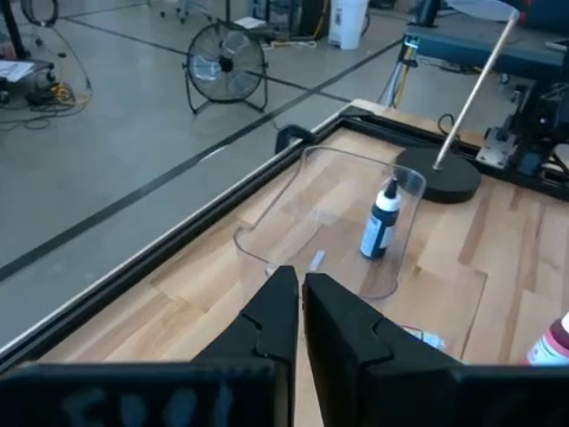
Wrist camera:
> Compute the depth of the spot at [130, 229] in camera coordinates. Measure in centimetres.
about 175.0 centimetres
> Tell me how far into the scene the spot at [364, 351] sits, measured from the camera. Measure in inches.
about 2.5 inches
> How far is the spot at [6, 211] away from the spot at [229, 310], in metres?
about 1.852 metres
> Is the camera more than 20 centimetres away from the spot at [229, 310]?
yes
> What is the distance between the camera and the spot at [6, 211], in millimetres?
about 1781 millimetres
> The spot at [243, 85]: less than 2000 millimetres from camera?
no
